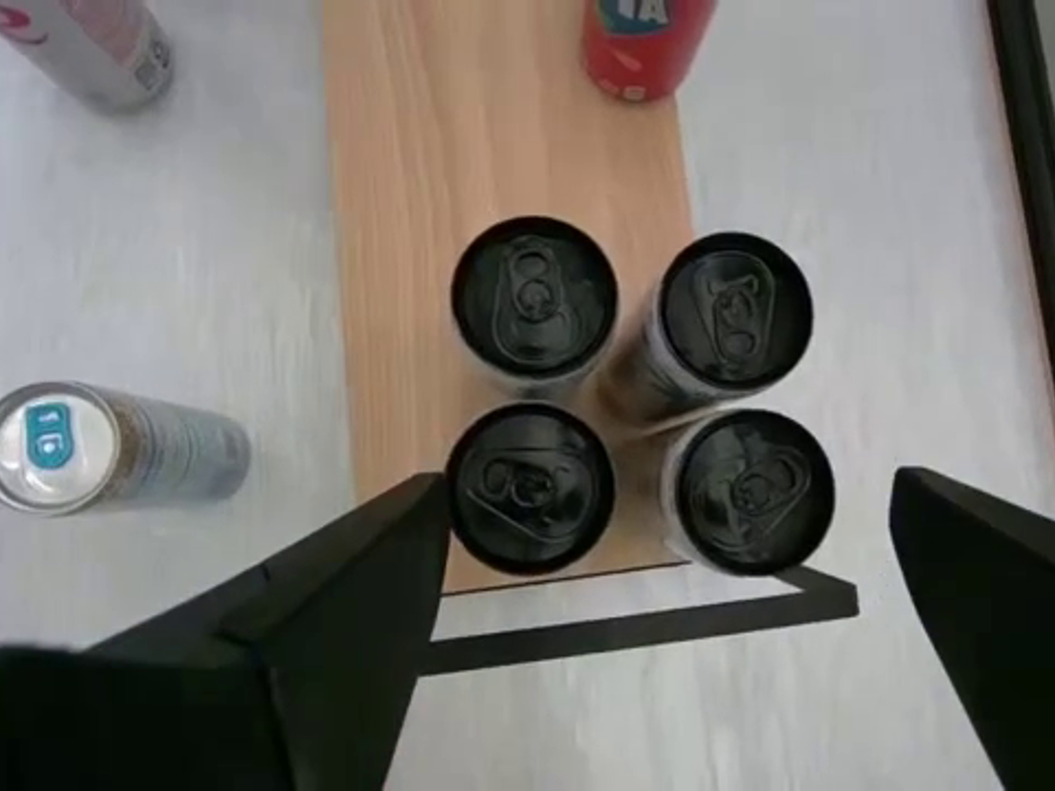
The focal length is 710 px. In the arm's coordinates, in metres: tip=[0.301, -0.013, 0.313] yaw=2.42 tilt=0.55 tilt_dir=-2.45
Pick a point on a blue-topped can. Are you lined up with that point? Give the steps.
Blue-topped can: at (84, 447)
Going straight down, the gripper lands at: (601, 520)
Error right in the image ≈ -0.193 m
Error up in the image ≈ 0.027 m
Image right, in the arm's axes = (cos(yaw), sin(yaw)) = (cos(2.42), sin(2.42)) = (-0.751, 0.661)
Image up, in the arm's axes = (-sin(yaw), cos(yaw)) = (-0.661, -0.751)
Move = error right × image right + error up × image up = -0.193 × (-0.751, 0.661) + 0.027 × (-0.661, -0.751) = (0.127, -0.148) m
Target = tip + move = (0.301, -0.013) + (0.127, -0.148) = (0.428, -0.161) m
Length of the move = √(0.127² + (-0.148)²) = 0.195 m
Lined up (within 0.02 m)? 0.195 ≥ 0.02, so no
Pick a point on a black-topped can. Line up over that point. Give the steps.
Black-topped can: at (528, 460)
Going straight down, the gripper lands at: (601, 520)
Error right in the image ≈ -0.023 m
Error up in the image ≈ 0.018 m
Image right, in the arm's axes = (cos(yaw), sin(yaw)) = (cos(2.42), sin(2.42)) = (-0.751, 0.661)
Image up, in the arm's axes = (-sin(yaw), cos(yaw)) = (-0.661, -0.751)
Move = error right × image right + error up × image up = -0.023 × (-0.751, 0.661) + 0.018 × (-0.661, -0.751) = (0.005, -0.029) m
Target = tip + move = (0.301, -0.013) + (0.005, -0.029) = (0.306, -0.042) m
Length of the move = √(0.005² + (-0.029)²) = 0.029 m
Lined up before the move (within 0.02 m)? 0.029 ≥ 0.02, so no
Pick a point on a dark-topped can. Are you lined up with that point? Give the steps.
Dark-topped can: at (719, 341)
Going straight down, the gripper lands at: (601, 520)
Error right in the image ≈ 0.040 m
Error up in the image ≈ 0.059 m
Image right, in the arm's axes = (cos(yaw), sin(yaw)) = (cos(2.42), sin(2.42)) = (-0.751, 0.661)
Image up, in the arm's axes = (-sin(yaw), cos(yaw)) = (-0.661, -0.751)
Move = error right × image right + error up × image up = 0.040 × (-0.751, 0.661) + 0.059 × (-0.661, -0.751) = (-0.069, -0.018) m
Target = tip + move = (0.301, -0.013) + (-0.069, -0.018) = (0.232, -0.031) m
Length of the move = √((-0.069)² + (-0.018)²) = 0.071 m
Lined up (within 0.02 m)? 0.071 ≥ 0.02, so no
